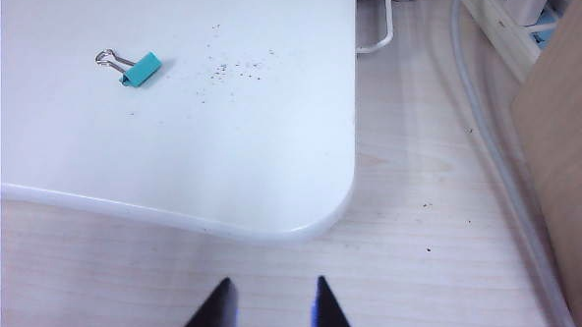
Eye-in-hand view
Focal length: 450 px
- Give me the range from the camera to the power strip at (509, 35). (in millimetres) Digits only.
= 404
- Give me the range from the camera to the teal clip at (143, 68). (in millimetres) Digits only.
= 310
- How should I move, left or right, to get my gripper in line with the power strip at (509, 35)?
= right
- Which way is the teal clip at (143, 68) from the fingertips, left or right, and how far? (in millimetres)
= 118 left
